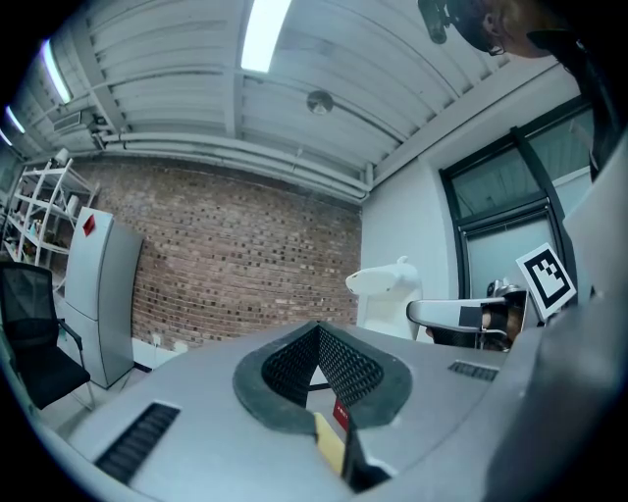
Who is nearer to the camera, the spot at <332, 150> or the spot at <411, 255>? Reply in plain English.
The spot at <411, 255> is closer to the camera.
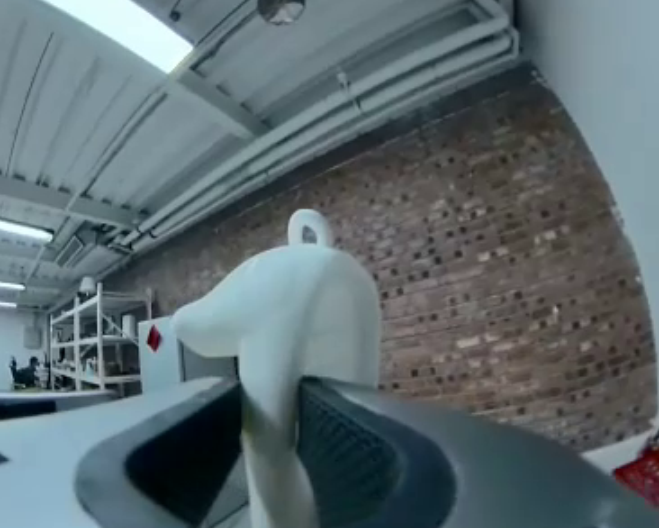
Who is nearer to the camera, the spot at <202, 184> or the spot at <519, 222>? Reply in plain English.
The spot at <519, 222> is closer to the camera.
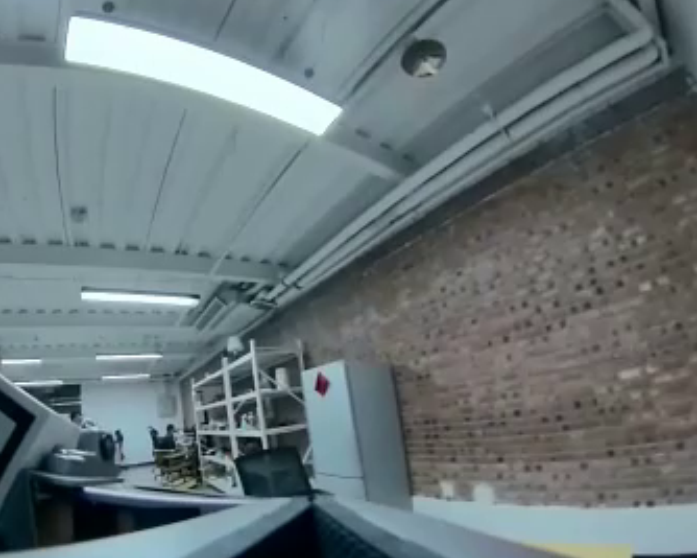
Who is nearer to the camera, the spot at <387, 103> or the spot at <132, 444>? Reply in plain English.
The spot at <387, 103> is closer to the camera.
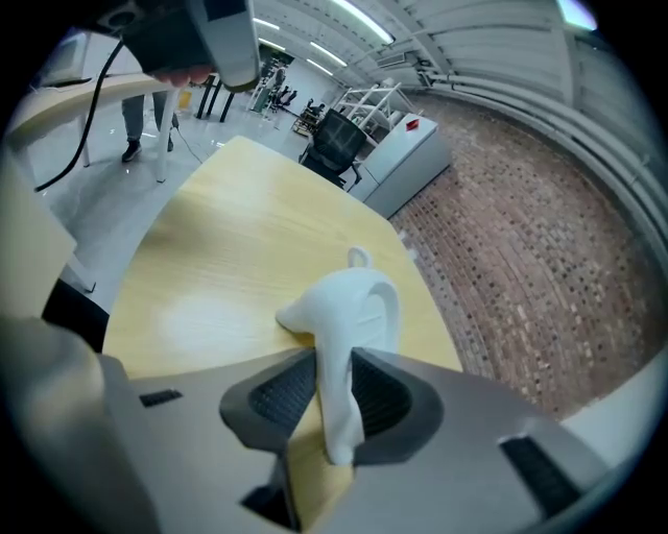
Who is nearer to the camera, the spot at <326, 141> or the spot at <402, 213>? Reply in plain English.
The spot at <326, 141> is closer to the camera.
